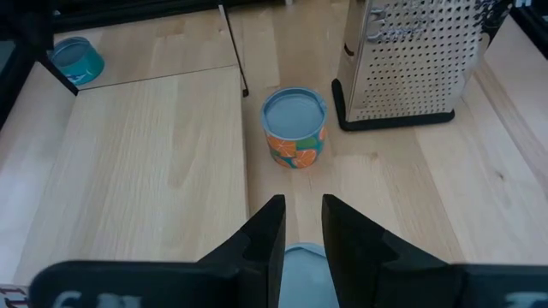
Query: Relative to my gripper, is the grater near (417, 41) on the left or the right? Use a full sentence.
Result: To reach the grater near (417, 41), the hand has to go right.
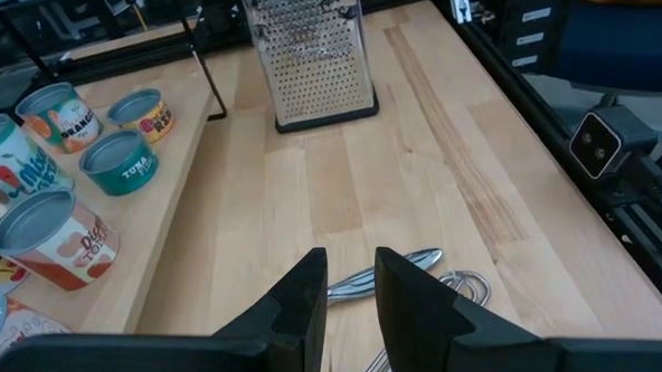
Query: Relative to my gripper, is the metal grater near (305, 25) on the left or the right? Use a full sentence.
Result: To reach the metal grater near (305, 25), the hand has to go left.
